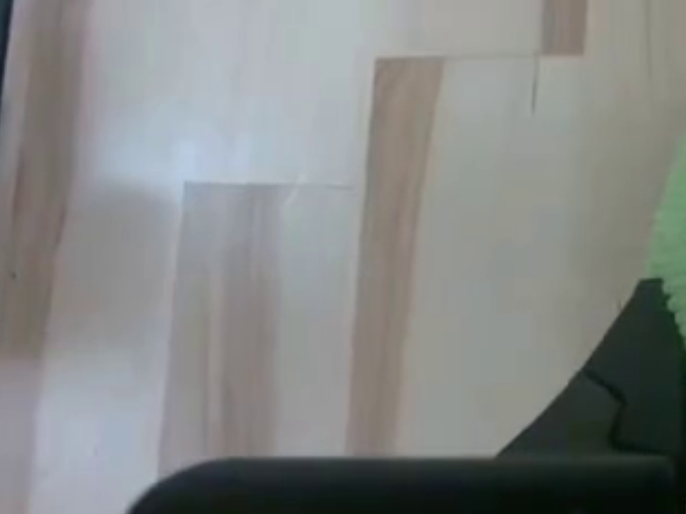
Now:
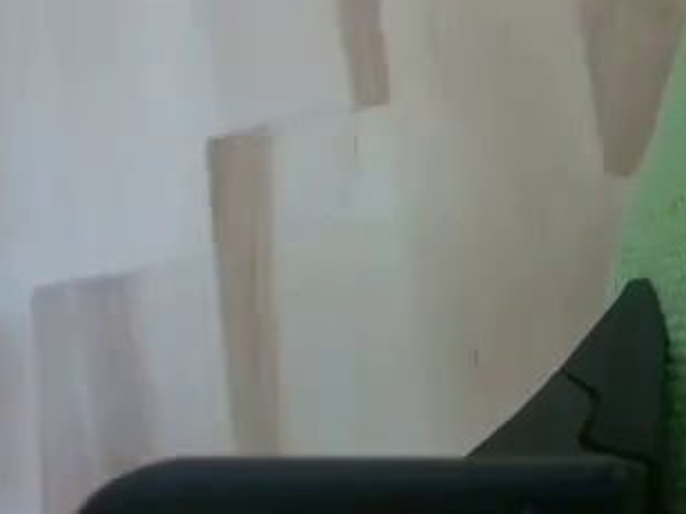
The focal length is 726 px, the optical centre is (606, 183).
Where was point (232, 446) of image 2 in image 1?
[308, 416]
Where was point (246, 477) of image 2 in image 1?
on the gripper
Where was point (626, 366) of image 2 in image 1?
on the gripper
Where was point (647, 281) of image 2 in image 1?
on the gripper
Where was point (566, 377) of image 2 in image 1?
on the gripper
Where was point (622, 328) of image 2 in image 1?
on the gripper
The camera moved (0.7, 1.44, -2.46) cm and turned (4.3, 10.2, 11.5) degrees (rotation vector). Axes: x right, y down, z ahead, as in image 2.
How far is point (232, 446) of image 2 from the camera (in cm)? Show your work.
Match in image 1: (308, 416)
Lens distortion: small
With the camera's turn undone = (308, 416) rotated by (-4.3, -10.2, -11.5) degrees = (199, 579)
Shift in y = 579 - 446 = 133 px
Pixels from centre = 579 - 183 = 396 px
Depth = (focal length × move down - pixels from centre × move ahead) / shift = (726 × 1.44 - 396 × (-2.46)) / 133 = (1045.44 - (-974.16)) / 133 = 2019.6 / 133 = 15.2 cm
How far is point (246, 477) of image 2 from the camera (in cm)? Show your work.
Match in image 1: it moves with the camera, so can't triangulate
Depth ≈ 3.5 cm
